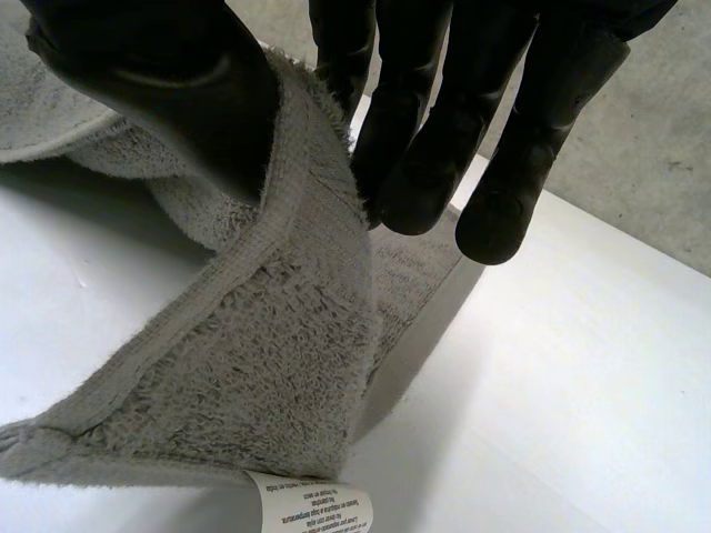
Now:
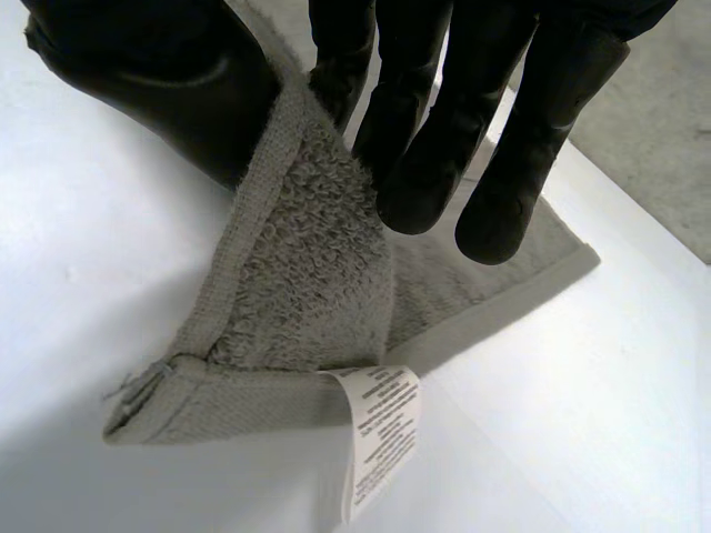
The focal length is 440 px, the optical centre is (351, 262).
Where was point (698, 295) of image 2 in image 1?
out of view
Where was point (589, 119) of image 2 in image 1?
[567, 171]
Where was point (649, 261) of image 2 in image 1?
[667, 292]
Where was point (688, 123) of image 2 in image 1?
[659, 159]
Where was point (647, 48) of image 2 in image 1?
[600, 102]
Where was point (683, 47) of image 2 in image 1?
[632, 96]
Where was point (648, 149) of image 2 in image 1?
[629, 187]
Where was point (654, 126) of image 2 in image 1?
[629, 166]
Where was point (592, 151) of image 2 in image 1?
[578, 199]
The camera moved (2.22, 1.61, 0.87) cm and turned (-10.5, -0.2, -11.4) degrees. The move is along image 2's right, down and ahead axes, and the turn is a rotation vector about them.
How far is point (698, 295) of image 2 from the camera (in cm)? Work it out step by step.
In image 1: out of view, so can't triangulate
Depth ≈ 50.3 cm
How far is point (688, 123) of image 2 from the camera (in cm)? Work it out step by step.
In image 1: (659, 159)
Lens distortion: small
With the camera's turn undone = (659, 159) rotated by (10.5, 0.2, 11.4) degrees = (700, 138)
Shift in y = 138 − 123 = 15 px
Pixels from centre = 138 − 262 = -124 px
Depth = (focal length × move down − pixels from centre × move ahead) / shift = (440 × 1.61 − (-124) × 0.87) / 15 = (708.4 − (-107.88)) / 15 = 816.28 / 15 = 54.4 cm
